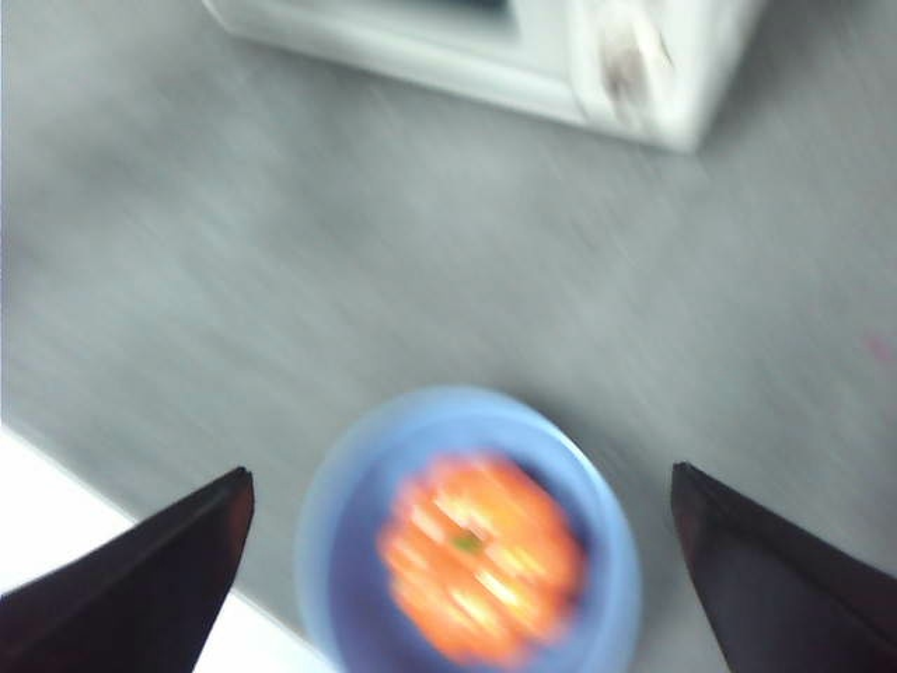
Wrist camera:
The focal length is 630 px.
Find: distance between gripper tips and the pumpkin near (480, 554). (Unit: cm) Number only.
15.8
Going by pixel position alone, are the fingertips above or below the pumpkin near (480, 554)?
above
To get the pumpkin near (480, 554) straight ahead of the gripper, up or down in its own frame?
down
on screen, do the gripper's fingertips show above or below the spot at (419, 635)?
above
